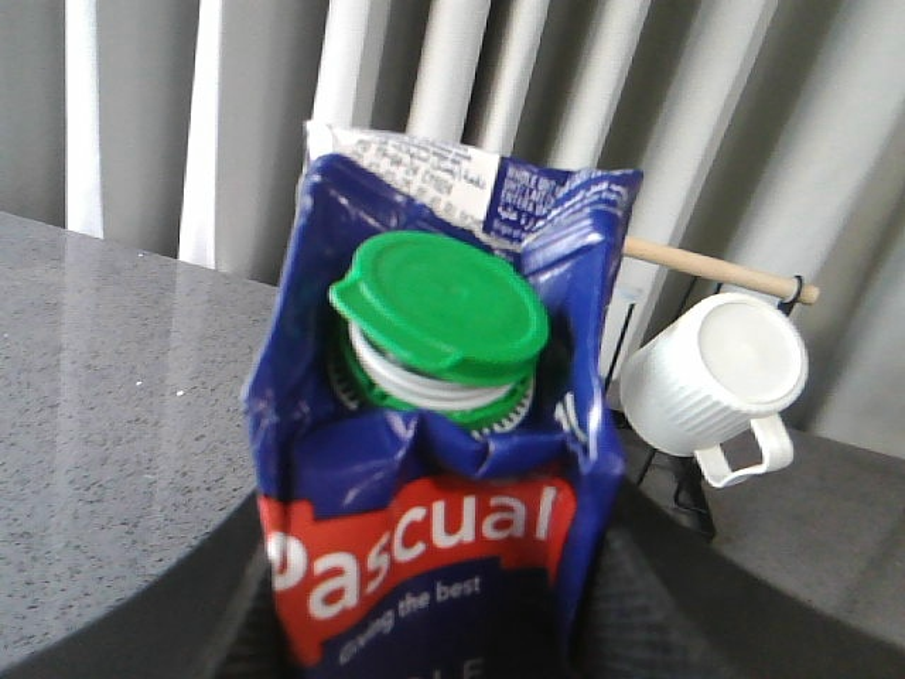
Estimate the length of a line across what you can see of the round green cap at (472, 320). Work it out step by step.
True size ≈ 2.5 cm
Opposite edges: (351, 266), (539, 350)
Size in pixels = √((539 - 351)² + (350 - 266)²) = 206 px
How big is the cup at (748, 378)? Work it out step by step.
True size ≈ 11.1 cm
Opposite edges: (661, 449), (799, 338)
Size in pixels = √((799 - 661)² + (449 - 338)²) = 177 px
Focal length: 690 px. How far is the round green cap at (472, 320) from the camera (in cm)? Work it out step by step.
Distance from the camera = focal length × true size / size in pixels = 690 × 2.5 / 206 = 8.4 cm
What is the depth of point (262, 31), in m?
0.572
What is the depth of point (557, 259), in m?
0.098
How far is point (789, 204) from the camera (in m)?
0.572
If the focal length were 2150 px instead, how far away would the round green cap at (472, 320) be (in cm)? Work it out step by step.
Distance from the camera = focal length × true size / size in pixels = 2150 × 2.5 / 206 = 26.1 cm
